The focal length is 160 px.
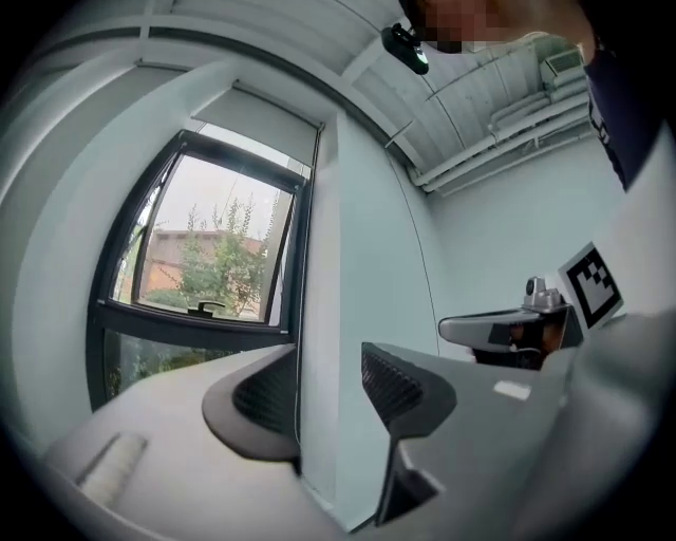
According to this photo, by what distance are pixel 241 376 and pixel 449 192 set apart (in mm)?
2333

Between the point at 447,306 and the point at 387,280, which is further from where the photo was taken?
the point at 447,306

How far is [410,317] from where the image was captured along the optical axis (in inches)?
27.77

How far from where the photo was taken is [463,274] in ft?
4.420

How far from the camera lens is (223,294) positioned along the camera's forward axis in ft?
2.108

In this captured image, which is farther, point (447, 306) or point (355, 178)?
point (447, 306)

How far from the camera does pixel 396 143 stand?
1.237 metres

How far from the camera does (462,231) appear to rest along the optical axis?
1443 mm

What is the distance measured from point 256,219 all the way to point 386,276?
69.6cm

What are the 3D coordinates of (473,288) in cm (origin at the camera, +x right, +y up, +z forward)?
(133.1, -20.0, 123.3)

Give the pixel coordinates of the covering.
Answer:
(258, 118)

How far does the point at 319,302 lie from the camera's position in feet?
1.819

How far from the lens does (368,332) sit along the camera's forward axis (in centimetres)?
49.5

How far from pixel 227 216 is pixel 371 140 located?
129.8 centimetres

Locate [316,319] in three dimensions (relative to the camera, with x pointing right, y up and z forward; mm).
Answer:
(-64, -183, 548)

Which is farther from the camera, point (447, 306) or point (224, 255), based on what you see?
point (447, 306)

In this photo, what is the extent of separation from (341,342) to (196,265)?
2.257 feet

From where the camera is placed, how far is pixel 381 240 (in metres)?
0.710
